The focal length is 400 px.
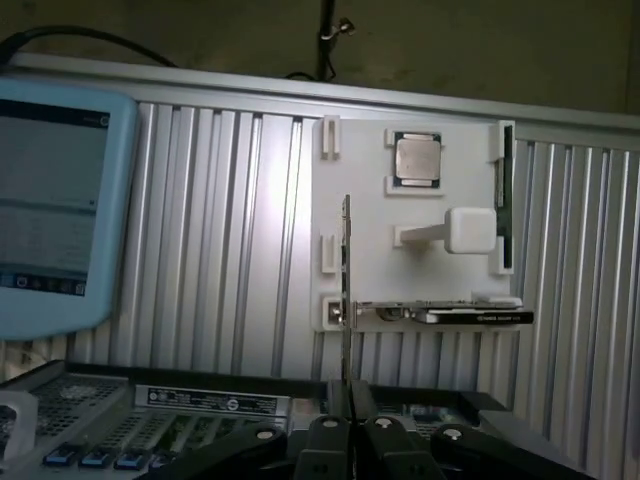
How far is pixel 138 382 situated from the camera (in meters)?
0.36

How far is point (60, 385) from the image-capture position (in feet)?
1.11

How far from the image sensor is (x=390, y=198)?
38.5 cm

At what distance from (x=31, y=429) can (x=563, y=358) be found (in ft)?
1.50

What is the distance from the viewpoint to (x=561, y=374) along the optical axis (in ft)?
1.30

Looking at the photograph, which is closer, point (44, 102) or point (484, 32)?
point (44, 102)

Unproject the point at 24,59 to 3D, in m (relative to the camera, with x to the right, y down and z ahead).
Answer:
(-0.289, -0.182, 0.382)

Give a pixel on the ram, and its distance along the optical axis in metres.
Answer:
(506, 201), 0.372 metres

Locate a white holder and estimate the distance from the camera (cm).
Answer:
[365,180], 38.5 cm

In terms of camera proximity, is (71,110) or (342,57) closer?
(71,110)

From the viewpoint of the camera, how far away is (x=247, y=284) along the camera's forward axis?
38.3 cm

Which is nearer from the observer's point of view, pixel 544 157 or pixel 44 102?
pixel 44 102

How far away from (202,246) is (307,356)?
0.15 meters

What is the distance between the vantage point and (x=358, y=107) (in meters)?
0.40

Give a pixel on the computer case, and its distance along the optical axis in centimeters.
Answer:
[201, 401], 36.3 centimeters

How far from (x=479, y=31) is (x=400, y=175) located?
1232mm

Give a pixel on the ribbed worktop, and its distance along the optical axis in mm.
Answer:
(220, 220), 384 mm

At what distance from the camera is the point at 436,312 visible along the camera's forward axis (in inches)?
12.28

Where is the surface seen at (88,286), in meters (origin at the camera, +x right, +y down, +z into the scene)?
(-0.201, 0.037, 0.341)

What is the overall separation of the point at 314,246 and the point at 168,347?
0.17m

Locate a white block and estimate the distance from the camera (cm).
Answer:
[470,230], 24.4 cm

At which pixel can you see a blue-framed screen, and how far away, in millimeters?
(49, 201), 348 millimeters

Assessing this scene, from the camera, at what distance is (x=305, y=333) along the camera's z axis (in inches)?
15.21
